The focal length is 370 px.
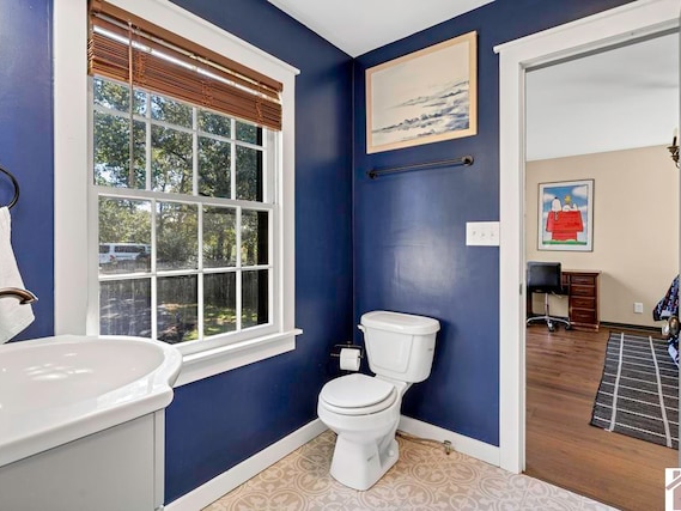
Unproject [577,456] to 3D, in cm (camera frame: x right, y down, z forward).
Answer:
(127, 108, 200)

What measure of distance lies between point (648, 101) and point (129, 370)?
4395mm

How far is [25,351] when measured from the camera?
36.8 inches

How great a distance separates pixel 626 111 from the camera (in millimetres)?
3601

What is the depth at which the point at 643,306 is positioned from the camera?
477 cm

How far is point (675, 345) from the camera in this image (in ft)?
10.7

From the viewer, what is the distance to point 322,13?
196 centimetres

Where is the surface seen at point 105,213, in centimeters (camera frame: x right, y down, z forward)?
(-87, -16, 137)

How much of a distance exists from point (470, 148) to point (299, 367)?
1.52 m

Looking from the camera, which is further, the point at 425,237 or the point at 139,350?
the point at 425,237

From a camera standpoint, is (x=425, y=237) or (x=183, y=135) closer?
(x=183, y=135)

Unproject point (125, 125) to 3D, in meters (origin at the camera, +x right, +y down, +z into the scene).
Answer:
(-0.83, -0.50, 1.41)

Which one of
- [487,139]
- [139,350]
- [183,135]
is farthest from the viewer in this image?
[487,139]

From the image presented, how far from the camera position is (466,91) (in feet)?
6.51

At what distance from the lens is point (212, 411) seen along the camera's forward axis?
164 centimetres

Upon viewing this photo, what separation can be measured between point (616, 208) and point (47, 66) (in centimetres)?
588

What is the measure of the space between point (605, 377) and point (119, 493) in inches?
144

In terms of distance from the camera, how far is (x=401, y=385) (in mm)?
1979

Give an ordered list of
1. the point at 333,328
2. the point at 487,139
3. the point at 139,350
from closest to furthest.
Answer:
1. the point at 139,350
2. the point at 487,139
3. the point at 333,328

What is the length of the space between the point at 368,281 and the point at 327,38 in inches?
59.1

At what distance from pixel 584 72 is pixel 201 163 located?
2.85 m

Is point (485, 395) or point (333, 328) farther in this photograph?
point (333, 328)

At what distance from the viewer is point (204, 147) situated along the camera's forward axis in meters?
1.68
